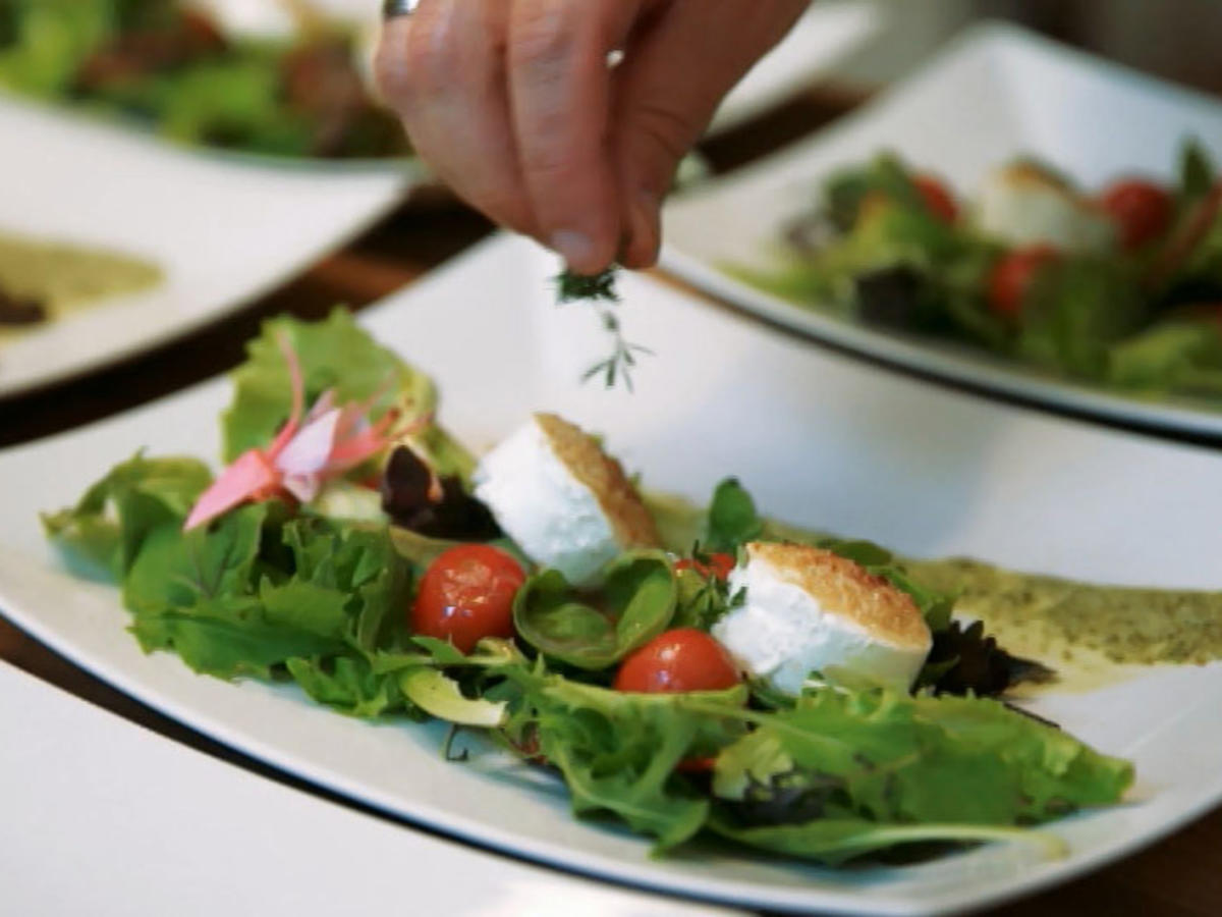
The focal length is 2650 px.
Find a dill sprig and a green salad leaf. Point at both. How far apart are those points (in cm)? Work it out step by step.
Dill sprig: pixel (610, 322), depth ≈ 64.9 cm
Green salad leaf: pixel (899, 772), depth ≈ 53.7 cm
Offset across the image ≈ 11.4 cm
Depth offset = 64.9 - 53.7 = 11.2 cm
Distance = sqrt(offset across the image^2 + depth offset^2) = sqrt(11.4^2 + 11.2^2) = 16.0 cm
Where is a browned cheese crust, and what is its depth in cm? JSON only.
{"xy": [847, 591], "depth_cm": 58.8}
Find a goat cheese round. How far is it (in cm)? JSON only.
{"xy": [820, 619], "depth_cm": 58.1}
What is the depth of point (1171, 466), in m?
0.709
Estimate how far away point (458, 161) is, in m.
0.608
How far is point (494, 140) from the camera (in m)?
0.598
